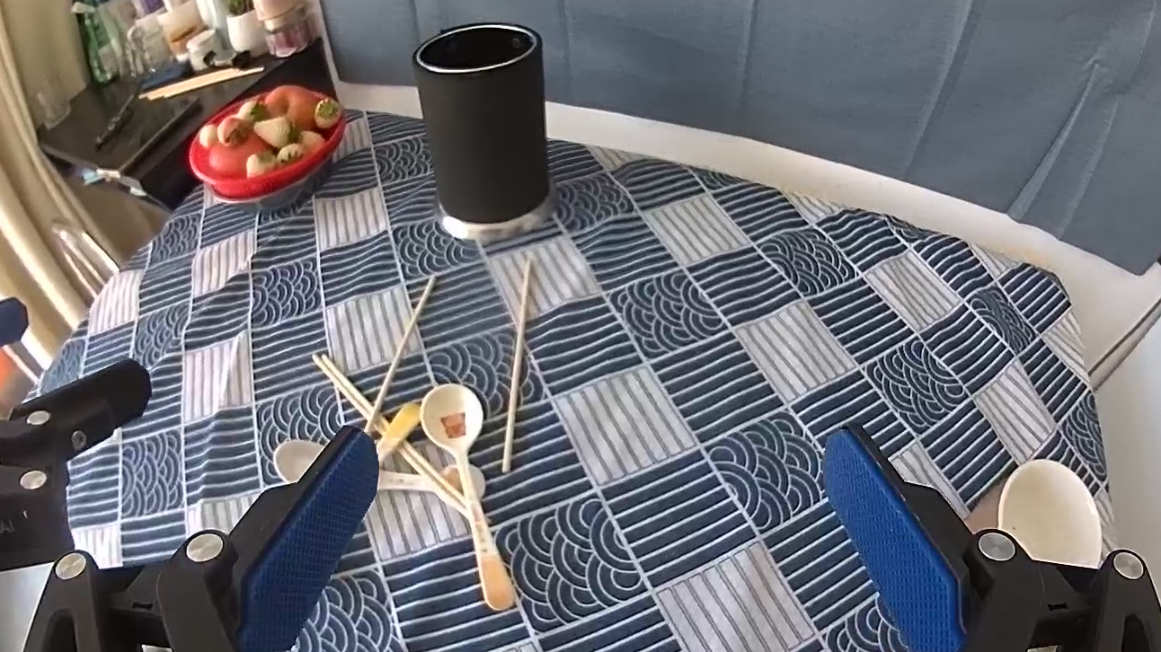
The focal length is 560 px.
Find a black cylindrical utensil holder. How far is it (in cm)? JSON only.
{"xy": [483, 74], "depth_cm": 37.9}
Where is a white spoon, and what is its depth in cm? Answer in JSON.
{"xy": [452, 418], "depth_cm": 35.7}
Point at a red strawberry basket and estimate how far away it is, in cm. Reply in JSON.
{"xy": [227, 187], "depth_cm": 44.8}
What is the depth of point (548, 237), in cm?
48.6
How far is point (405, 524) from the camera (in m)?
0.306
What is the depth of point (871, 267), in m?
0.454
